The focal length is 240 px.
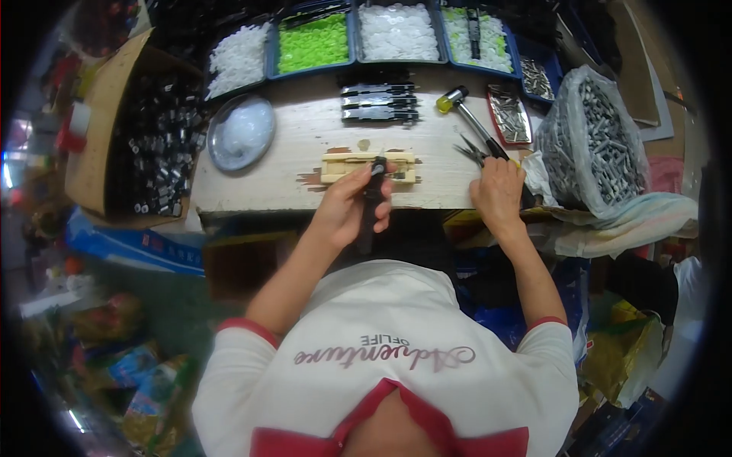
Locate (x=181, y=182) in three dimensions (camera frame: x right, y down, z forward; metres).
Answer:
(-0.350, -0.077, 0.363)

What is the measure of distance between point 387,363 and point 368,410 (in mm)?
53

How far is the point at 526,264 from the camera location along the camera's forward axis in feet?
0.869

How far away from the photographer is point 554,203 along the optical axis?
31.7 centimetres

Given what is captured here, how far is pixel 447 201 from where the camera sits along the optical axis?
1.152 feet

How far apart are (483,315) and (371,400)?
0.712 m

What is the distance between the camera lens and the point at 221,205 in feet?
1.235

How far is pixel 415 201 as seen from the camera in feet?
1.168

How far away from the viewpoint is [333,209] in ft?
0.871

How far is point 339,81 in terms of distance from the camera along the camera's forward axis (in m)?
0.340

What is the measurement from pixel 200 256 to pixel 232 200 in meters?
0.523

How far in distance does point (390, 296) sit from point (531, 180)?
1.007ft

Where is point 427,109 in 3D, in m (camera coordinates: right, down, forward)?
(0.115, -0.188, 0.350)

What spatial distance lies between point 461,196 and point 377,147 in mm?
155

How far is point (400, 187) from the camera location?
34.9 cm

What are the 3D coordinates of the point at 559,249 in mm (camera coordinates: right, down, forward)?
(424, 60, 357)

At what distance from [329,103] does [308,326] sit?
33.8 cm

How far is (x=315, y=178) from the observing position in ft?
1.200
